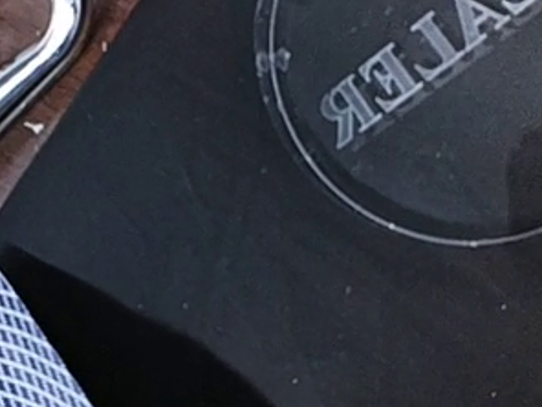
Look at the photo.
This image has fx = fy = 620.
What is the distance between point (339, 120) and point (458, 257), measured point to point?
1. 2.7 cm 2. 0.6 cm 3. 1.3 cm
1

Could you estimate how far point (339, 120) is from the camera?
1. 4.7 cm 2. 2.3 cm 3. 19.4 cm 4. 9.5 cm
4

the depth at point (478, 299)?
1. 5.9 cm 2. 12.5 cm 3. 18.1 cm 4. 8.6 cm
4

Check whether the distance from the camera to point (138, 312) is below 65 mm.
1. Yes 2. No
2

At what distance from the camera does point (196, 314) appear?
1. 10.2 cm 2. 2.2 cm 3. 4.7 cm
1

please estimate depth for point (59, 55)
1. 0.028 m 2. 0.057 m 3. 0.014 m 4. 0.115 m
4

